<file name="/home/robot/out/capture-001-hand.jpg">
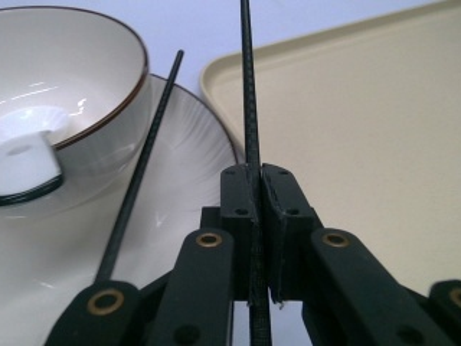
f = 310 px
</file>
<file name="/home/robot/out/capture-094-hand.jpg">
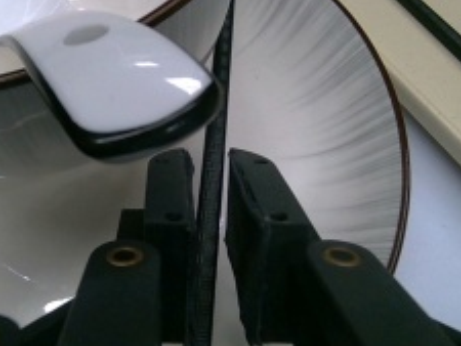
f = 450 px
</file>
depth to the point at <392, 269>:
10cm
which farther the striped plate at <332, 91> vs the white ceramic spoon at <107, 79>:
The striped plate
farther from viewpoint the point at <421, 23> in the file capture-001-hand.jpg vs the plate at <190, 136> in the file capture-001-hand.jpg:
The point at <421, 23> in the file capture-001-hand.jpg
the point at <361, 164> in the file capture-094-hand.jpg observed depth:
12cm
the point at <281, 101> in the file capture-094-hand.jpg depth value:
15cm
